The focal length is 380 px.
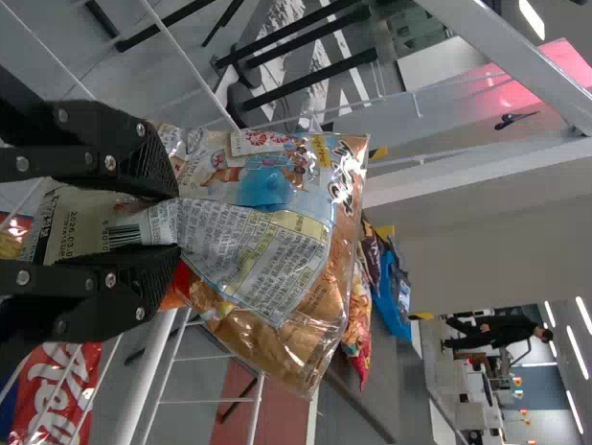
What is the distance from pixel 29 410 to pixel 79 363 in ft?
0.104

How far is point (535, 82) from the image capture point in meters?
0.188

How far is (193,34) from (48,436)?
2216mm

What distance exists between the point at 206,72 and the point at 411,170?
2127mm

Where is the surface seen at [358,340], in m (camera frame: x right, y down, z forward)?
(0.162, 0.306, 0.972)

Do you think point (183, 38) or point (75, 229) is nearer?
point (75, 229)

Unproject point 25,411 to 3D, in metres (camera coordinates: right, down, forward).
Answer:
(-0.144, 0.101, 0.204)

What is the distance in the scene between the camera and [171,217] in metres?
0.145

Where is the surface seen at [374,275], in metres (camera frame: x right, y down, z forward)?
(0.259, 0.177, 1.252)

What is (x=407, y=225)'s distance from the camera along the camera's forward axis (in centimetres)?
174.3

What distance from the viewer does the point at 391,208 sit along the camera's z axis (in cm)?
171.5

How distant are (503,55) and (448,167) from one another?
0.077 metres

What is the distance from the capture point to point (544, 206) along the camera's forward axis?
149.9 cm

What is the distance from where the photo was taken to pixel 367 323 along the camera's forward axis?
1051 millimetres

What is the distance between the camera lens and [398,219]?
173.5 centimetres

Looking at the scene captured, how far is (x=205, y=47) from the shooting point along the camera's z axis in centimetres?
214.2

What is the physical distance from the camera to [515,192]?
1.552 m

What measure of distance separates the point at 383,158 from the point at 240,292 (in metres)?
2.033
